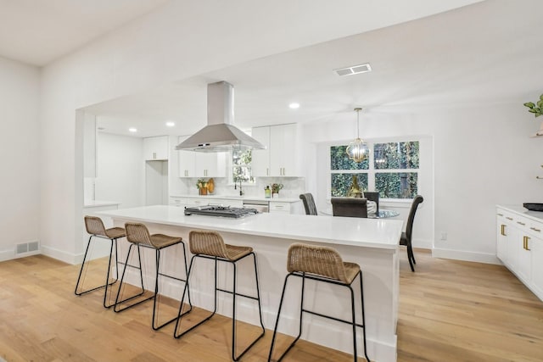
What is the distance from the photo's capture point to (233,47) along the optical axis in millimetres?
2672

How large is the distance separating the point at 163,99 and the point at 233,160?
3.04m

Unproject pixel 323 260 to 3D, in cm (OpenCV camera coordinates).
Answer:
(32, 50, 175)

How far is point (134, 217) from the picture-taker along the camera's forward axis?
10.3 ft

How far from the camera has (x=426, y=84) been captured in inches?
124

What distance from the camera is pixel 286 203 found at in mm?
5270

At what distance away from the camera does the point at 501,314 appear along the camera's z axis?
2.66m

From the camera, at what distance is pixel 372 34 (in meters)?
2.10

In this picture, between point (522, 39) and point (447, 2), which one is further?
point (522, 39)

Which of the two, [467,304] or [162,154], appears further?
[162,154]

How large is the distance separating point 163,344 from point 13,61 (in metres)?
5.16

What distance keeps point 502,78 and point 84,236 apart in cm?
588

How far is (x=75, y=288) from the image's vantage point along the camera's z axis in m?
3.14

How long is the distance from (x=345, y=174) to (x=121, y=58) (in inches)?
169

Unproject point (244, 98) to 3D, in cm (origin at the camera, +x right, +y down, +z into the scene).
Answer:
(-36, -110, 377)

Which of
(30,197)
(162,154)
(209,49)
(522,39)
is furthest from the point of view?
(162,154)

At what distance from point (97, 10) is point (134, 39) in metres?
0.44

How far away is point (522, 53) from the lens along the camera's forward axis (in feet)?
7.95

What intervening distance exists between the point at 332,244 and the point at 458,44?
6.17ft

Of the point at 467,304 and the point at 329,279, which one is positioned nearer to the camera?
the point at 329,279

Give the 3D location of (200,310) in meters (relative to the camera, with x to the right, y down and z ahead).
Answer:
(-0.69, 1.27, 2.75)

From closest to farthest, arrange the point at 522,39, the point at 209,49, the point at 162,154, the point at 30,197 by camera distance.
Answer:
the point at 522,39, the point at 209,49, the point at 30,197, the point at 162,154

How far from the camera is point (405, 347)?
2.15 metres
